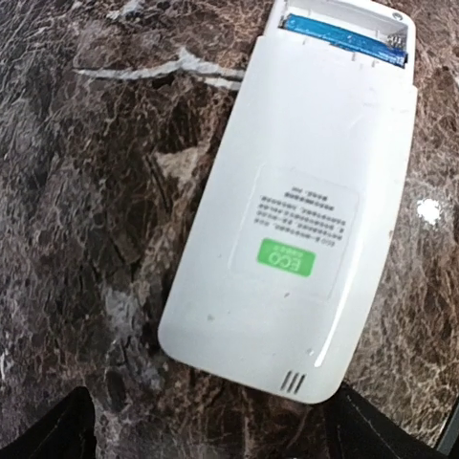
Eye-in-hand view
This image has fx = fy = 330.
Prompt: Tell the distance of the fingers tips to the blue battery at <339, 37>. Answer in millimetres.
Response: ~125 mm.

